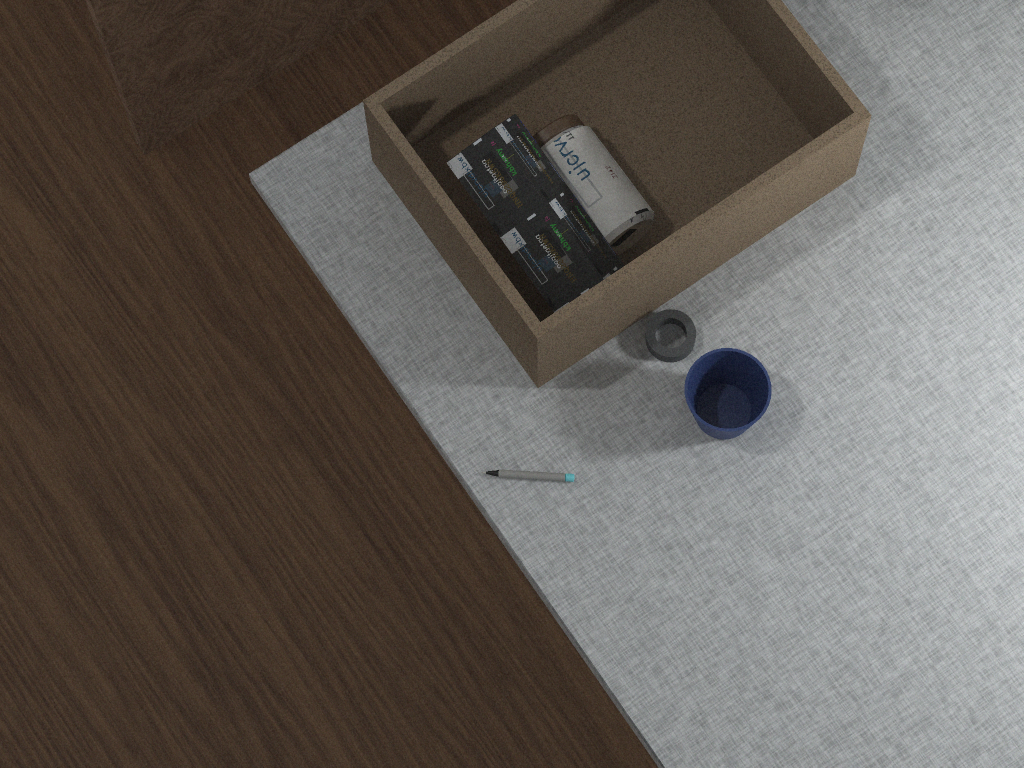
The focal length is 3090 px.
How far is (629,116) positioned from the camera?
321.7 cm

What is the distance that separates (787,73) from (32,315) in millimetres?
1185

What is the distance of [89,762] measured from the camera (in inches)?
147.45

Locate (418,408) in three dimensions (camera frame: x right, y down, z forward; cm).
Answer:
(-9.5, 2.5, 313.4)

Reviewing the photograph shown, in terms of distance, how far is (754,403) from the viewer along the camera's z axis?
311.1 centimetres

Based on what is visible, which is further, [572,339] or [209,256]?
[209,256]

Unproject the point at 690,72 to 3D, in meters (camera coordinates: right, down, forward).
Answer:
(0.186, -0.325, 3.230)

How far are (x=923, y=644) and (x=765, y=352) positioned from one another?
337 mm

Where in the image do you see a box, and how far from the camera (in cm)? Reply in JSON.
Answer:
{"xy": [535, 213], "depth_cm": 304.5}

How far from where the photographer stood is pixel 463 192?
3.196m

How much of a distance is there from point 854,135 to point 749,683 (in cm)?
55.1

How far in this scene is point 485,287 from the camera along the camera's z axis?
3061 mm

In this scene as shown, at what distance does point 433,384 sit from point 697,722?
1.426 feet

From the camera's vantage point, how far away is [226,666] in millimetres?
3777

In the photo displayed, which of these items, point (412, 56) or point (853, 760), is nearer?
point (853, 760)

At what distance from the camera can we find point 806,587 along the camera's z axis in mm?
3077

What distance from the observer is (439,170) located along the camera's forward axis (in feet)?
10.508
